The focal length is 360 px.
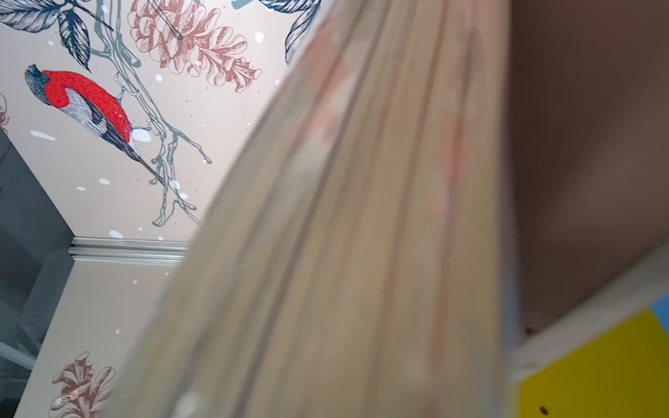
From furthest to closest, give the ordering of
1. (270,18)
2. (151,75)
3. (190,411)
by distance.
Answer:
(151,75)
(270,18)
(190,411)

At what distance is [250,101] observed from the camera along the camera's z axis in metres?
0.51

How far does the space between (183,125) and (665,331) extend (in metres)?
0.59

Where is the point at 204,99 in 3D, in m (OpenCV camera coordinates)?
(-0.190, -0.148, 0.505)

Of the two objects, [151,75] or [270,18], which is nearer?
[270,18]

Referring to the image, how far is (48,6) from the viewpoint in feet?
1.30

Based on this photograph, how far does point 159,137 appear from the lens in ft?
1.79

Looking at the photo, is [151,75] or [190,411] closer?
[190,411]

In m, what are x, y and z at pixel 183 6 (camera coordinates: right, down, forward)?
(-0.181, -0.226, 0.412)

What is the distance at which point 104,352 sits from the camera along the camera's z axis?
2.074 ft

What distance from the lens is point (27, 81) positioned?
0.46 meters

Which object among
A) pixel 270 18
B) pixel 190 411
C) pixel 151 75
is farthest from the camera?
pixel 151 75

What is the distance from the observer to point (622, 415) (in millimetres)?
291

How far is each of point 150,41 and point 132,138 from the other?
0.17 metres

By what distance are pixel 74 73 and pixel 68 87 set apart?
28mm

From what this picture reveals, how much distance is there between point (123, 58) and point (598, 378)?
593 millimetres

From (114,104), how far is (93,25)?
111 millimetres

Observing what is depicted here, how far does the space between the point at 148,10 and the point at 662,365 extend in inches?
23.46

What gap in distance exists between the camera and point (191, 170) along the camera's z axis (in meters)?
0.60

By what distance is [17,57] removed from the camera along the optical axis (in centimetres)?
43.6

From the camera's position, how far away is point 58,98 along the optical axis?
0.48 m

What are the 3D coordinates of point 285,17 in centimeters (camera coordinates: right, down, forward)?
(-6.1, -21.5, 43.1)
